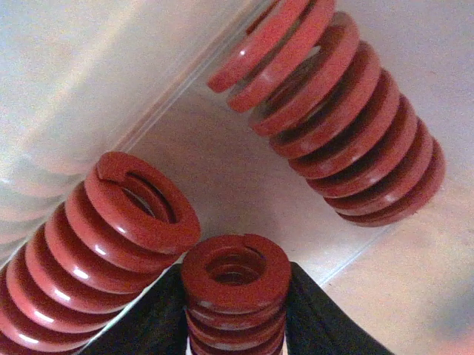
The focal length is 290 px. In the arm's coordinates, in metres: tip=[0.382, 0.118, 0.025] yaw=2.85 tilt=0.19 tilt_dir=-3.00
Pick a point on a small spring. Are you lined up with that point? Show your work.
Small spring: at (235, 277)
Going straight down, the gripper lands at: (237, 275)
Offset right in the image ≈ -0.001 m
Offset up in the image ≈ 0.005 m
Image right, in the arm's axes = (cos(yaw), sin(yaw)) = (cos(2.85), sin(2.85)) = (-0.958, 0.287)
Image up, in the arm's axes = (-sin(yaw), cos(yaw)) = (-0.287, -0.958)
Move = offset right × image right + offset up × image up = -0.001 × (-0.958, 0.287) + 0.005 × (-0.287, -0.958) = (0.000, -0.005) m
Target = tip + move = (0.382, 0.118) + (0.000, -0.005) = (0.382, 0.113) m
Distance to move = √(0.000² + (-0.005)²) = 0.005 m
Lined up (within 0.02 m)? 0.005 < 0.02, so yes
